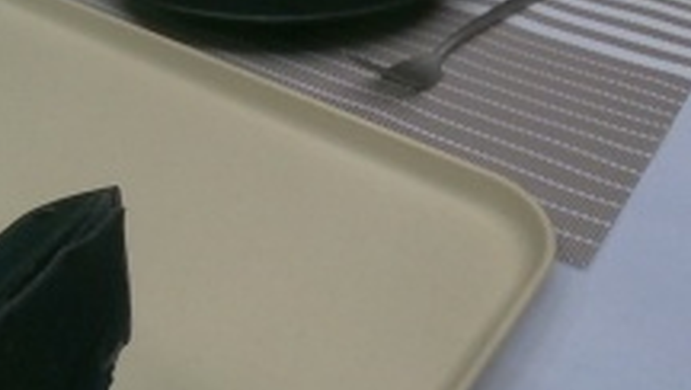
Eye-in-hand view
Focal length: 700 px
1. which of the spot at pixel (657, 158) and the spot at pixel (545, 46) does the camera see from farther away
The spot at pixel (545, 46).
2. Which is nearer to the camera, would you say: the spot at pixel (308, 107) or the spot at pixel (187, 39)?
The spot at pixel (308, 107).
3. Next, the distance between the spot at pixel (465, 91) and the spot at pixel (343, 91).
Approx. 5.4 cm.
4. Find the depth of the spot at pixel (465, 91).
Approx. 31.0 cm.
5. What's the spatial distance between the spot at pixel (657, 158) and the spot at pixel (187, 39)?
Approx. 21.9 cm.
6. What distance separates the spot at pixel (343, 91) from the camera?
Approx. 30.7 cm.
7. What's the distance to the spot at pixel (20, 324) from the camera position?
Approx. 6.8 cm.
8. What is the true 3D distance from the spot at pixel (308, 107) to the spot at pixel (545, 46)?
Approx. 14.1 cm.
